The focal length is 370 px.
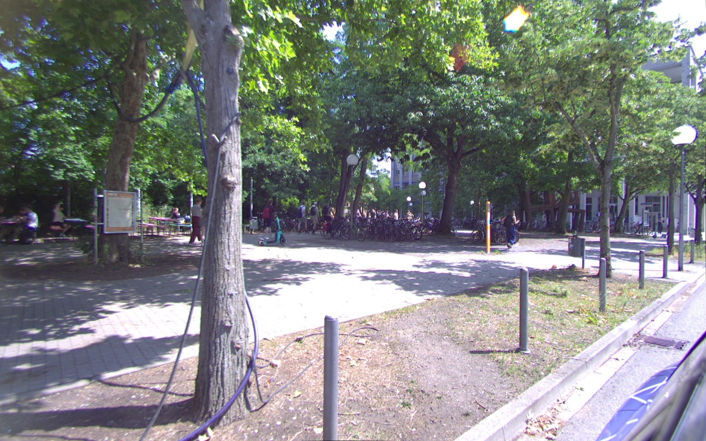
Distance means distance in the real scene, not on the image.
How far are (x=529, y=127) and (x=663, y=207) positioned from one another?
164 feet

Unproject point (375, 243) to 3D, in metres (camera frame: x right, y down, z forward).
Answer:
(1.19, 1.13, 15.68)

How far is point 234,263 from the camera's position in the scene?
29.4ft

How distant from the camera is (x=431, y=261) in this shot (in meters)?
9.98

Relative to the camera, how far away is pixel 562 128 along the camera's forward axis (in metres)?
9.22

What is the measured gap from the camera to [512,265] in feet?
32.0

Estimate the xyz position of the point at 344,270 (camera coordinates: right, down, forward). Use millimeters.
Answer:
(-90, 1175, 8226)

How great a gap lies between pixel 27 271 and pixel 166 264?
2.47 m

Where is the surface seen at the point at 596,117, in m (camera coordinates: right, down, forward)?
(6.22, -2.40, 9.16)

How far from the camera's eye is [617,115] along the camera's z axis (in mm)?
8231

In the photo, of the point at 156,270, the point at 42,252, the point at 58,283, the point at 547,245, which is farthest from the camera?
the point at 547,245

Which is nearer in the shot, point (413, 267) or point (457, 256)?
point (413, 267)

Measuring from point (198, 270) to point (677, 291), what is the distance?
31.6 feet

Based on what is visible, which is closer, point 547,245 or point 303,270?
point 303,270

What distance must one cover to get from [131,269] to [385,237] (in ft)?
37.8

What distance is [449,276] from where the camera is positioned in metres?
7.89

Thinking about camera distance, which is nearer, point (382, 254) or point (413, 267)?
point (413, 267)

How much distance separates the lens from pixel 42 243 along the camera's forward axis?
13.1m

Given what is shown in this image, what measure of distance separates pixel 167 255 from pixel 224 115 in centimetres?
916

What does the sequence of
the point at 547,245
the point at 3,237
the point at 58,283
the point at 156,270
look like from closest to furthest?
the point at 58,283 → the point at 156,270 → the point at 3,237 → the point at 547,245

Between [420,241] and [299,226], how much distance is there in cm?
895

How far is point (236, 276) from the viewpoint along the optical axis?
7.24 metres

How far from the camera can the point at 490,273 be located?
8329mm
